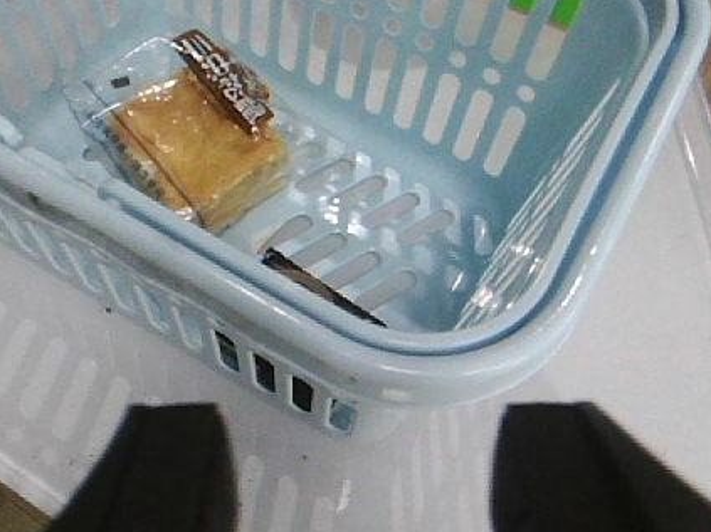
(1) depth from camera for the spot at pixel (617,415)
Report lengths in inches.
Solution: 17.0 in
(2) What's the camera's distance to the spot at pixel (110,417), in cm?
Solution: 40.1 cm
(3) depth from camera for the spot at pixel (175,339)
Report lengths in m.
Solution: 0.407 m
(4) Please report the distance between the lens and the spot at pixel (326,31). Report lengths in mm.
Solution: 441 mm
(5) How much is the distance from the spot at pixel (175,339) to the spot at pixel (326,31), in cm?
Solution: 18.1 cm
